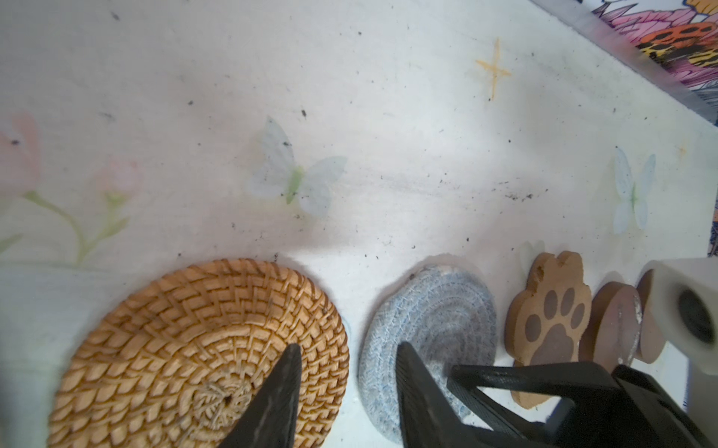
From this vantage point, how far off is the brown paw-shaped coaster at (552, 322)? (in cm)
Answer: The z-distance from the camera to the brown paw-shaped coaster at (552, 322) is 20.9 centimeters.
Which is closer to where the photo was taken from, pixel (646, 25) or pixel (456, 318)?
Answer: Of pixel (646, 25) and pixel (456, 318), the camera is closer to pixel (456, 318).
Pixel (618, 41) or pixel (423, 140): which one is nearer the camera?
Answer: Of pixel (423, 140) and pixel (618, 41), the one nearer the lens is pixel (423, 140).
Tell me the distance between the camera and pixel (333, 227). (in cm)
Answer: The range from the camera to pixel (333, 227) is 12.4 centimeters.
How far would I have to move to get from pixel (423, 140) to the brown paw-shaped coaster at (552, 322) in a straight line? (in cm)
Answer: The direct distance between pixel (423, 140) and the brown paw-shaped coaster at (552, 322) works out to 18.8 centimeters.
Which of pixel (376, 329) and pixel (258, 368) is the camera farther from?
Answer: Depth comparison of pixel (376, 329) and pixel (258, 368): the farther is pixel (376, 329).
How far from pixel (333, 227) is pixel (376, 329)? (in cm)
Answer: Measured point to point, pixel (376, 329) and pixel (333, 227) are 5.6 centimeters apart.
